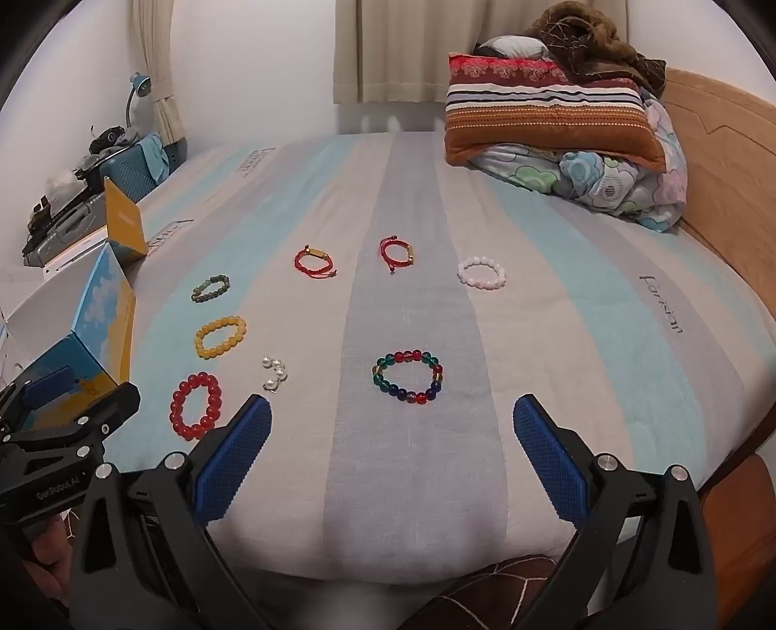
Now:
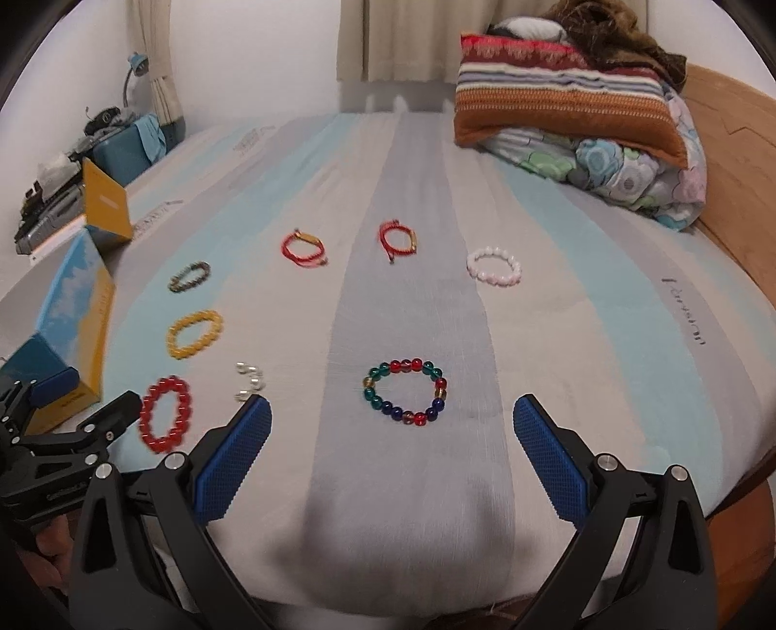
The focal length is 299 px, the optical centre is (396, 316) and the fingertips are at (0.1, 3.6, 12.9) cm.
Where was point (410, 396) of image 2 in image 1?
[413, 381]
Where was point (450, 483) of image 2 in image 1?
[449, 453]
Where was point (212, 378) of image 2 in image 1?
[239, 373]
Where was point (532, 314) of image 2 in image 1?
[517, 312]
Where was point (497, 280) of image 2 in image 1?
[484, 284]
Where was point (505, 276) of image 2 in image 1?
[491, 281]
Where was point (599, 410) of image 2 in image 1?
[582, 393]
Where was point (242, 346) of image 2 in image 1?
[265, 345]
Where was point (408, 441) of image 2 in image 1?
[412, 417]
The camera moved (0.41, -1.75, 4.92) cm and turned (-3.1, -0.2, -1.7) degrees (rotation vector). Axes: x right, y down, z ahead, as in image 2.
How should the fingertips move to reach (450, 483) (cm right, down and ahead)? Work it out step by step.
Same point in image 1: (449, 453)
Lens distortion: too large to triangulate
Estimated depth ≈ 18.7 cm
Right of the camera ≈ 3.9 cm
Down from the camera ≈ 11.9 cm
Offset = (right, down, depth) − fingertips = (3.9, 11.9, 18.7) − (0.1, 3.6, 12.9) = (3.8, 8.3, 5.8) cm
Between the fingers? no
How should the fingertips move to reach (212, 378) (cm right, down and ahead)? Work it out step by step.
Same point in image 1: (239, 373)
Lens distortion: too large to triangulate
Estimated depth ≈ 23.5 cm
Right of the camera ≈ -17.1 cm
Down from the camera ≈ 5.8 cm
Offset = (right, down, depth) − fingertips = (-17.1, 5.8, 23.5) − (0.1, 3.6, 12.9) = (-17.2, 2.2, 10.6) cm
Between the fingers? no
